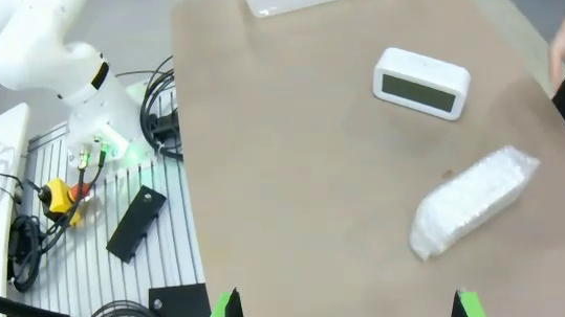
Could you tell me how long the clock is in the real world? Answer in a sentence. It measures roughly 5.3 inches.
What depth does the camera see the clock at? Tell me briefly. 19.7 inches from the camera.
